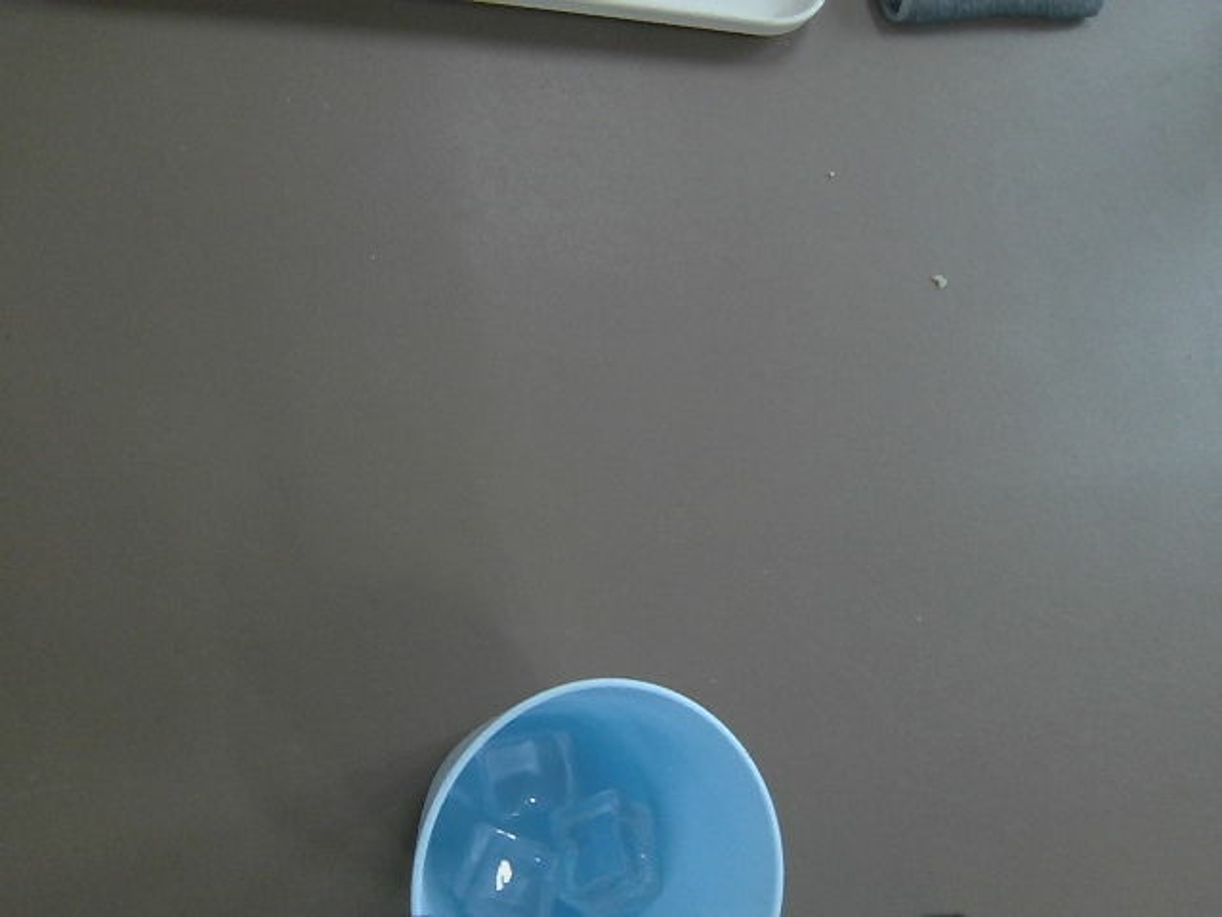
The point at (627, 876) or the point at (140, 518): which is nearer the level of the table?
The point at (140, 518) is lower.
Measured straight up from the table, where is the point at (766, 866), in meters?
Its height is 0.077 m.
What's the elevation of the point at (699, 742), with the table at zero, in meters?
It's 0.070 m up.
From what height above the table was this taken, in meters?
It's 0.263 m up.
